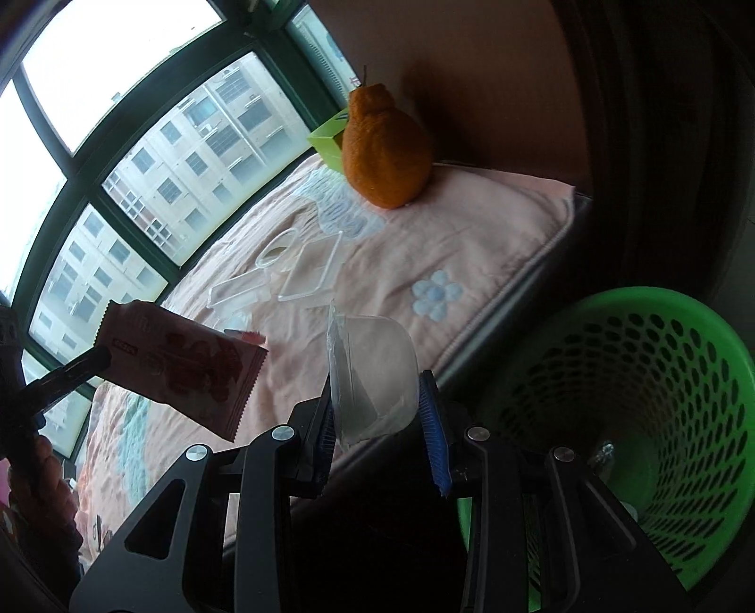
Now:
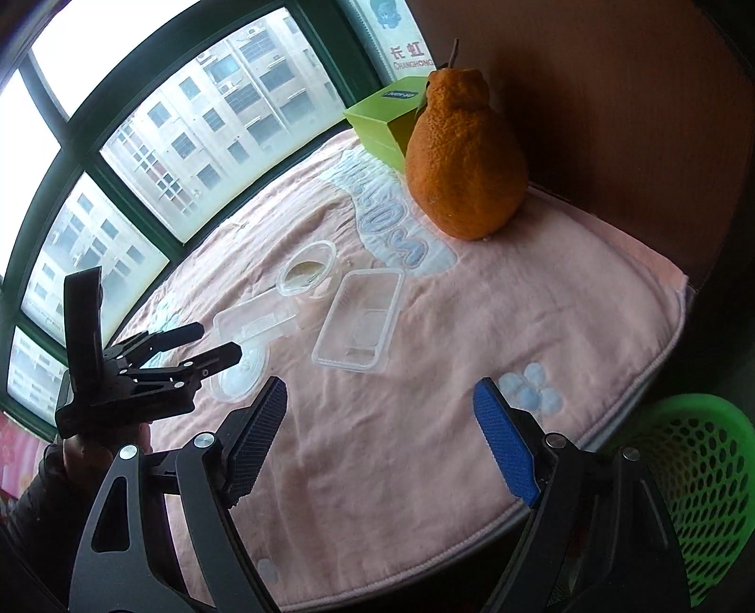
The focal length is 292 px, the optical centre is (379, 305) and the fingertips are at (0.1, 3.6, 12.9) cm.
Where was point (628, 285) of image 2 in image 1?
[514, 204]
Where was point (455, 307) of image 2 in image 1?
[381, 250]
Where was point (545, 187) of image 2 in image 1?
[454, 161]
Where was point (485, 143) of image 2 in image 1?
[388, 132]
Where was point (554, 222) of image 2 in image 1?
[455, 179]
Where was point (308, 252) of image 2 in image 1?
[279, 239]
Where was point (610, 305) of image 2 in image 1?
[501, 221]
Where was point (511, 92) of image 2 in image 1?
[418, 97]
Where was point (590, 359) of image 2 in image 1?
[482, 256]
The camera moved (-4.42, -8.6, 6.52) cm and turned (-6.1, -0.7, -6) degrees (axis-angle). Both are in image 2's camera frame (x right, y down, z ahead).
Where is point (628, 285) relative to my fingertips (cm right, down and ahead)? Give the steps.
Match in image 1: (514, 204)
Lens distortion: too large to triangulate
Depth by eye ≈ 14.8 cm
Right of the camera ≈ 17.4 cm
Down from the camera ≈ -1.3 cm
From the fingertips = (right, down, depth) - fingertips = (17.4, -1.3, 14.8) - (0.1, 3.6, 12.9) = (17.3, -4.9, 1.9) cm
Is that point where the fingertips would close? no
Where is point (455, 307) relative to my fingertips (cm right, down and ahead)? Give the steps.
Match in image 1: (381, 250)
Lens distortion: small
Corrected for the turn = (381, 250) rotated by (6.1, 0.7, 6) degrees = (392, 218)
Shift in y = 218 - 307 = -89 px
Pixels from centre = 218 - 305 = -87 px
Depth = (focal length × move down - pixels from centre × move ahead) / shift = (292 × (-8.6) - (-87) × 6.52) / (-89) = (-2511.2 - (-567.24)) / (-89) = -1943.96 / (-89) = 21.8 cm
Right of the camera = (x - centre x) × depth / focal length = (455 - 379) × 21.8 / 292 = 5.7 cm
Down from the camera = (y - centre y) × depth / focal length = (307 - 305) × 21.8 / 292 = 0.1 cm
From the fingertips = (right, down, depth) - fingertips = (5.7, 0.1, 21.8) - (0.1, 3.6, 12.9) = (5.6, -3.5, 8.9) cm
Is that point where the fingertips would close? no
